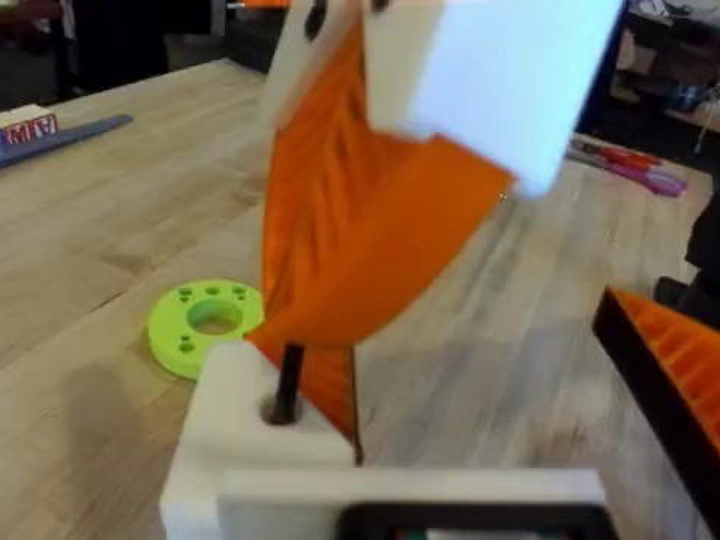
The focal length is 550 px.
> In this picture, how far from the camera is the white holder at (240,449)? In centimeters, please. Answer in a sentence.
The range from the camera to the white holder at (240,449) is 11.3 cm.
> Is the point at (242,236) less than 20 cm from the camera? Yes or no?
no
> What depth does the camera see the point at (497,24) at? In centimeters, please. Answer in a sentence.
The distance between the lens and the point at (497,24) is 9.1 cm.
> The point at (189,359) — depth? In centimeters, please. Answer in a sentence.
The range from the camera to the point at (189,359) is 34.4 cm.
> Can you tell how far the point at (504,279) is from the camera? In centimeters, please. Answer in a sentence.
The point at (504,279) is at a depth of 51.5 cm.
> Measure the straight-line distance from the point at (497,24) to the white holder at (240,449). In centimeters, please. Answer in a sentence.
The distance from the point at (497,24) to the white holder at (240,449) is 9.4 cm.
